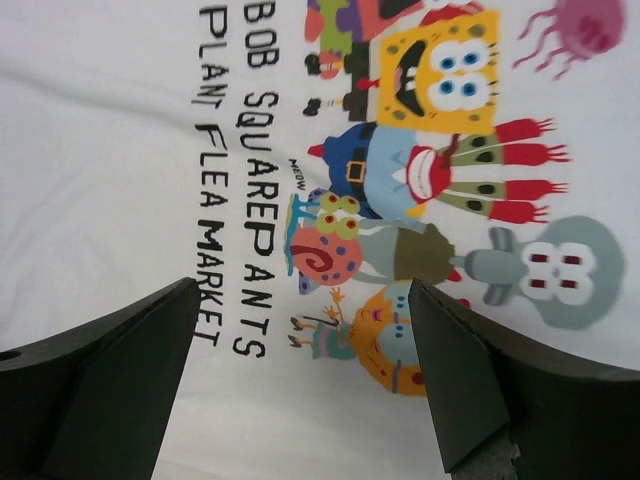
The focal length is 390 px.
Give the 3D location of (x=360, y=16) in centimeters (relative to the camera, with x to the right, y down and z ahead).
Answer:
(2.2, -12.4, 21.0)

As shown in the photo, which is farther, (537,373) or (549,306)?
(549,306)

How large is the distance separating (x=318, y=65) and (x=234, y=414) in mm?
223

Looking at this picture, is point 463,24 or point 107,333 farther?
point 463,24

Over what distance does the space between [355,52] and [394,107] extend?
38 millimetres

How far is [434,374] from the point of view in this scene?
12.0 centimetres

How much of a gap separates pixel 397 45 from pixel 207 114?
0.12 m

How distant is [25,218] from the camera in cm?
31.7

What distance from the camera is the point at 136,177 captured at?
10.69 inches

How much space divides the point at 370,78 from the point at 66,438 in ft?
0.67

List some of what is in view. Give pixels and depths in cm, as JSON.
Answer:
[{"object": "graphic", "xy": [400, 250], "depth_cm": 21.3}]

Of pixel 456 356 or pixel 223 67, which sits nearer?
pixel 456 356

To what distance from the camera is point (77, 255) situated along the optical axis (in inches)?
11.74

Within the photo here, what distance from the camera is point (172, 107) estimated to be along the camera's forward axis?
25.7cm

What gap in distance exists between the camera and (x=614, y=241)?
0.18 meters

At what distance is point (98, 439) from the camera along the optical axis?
84 millimetres

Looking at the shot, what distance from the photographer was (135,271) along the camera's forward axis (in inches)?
10.91

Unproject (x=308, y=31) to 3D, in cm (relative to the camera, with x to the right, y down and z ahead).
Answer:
(-0.7, -12.2, 22.1)
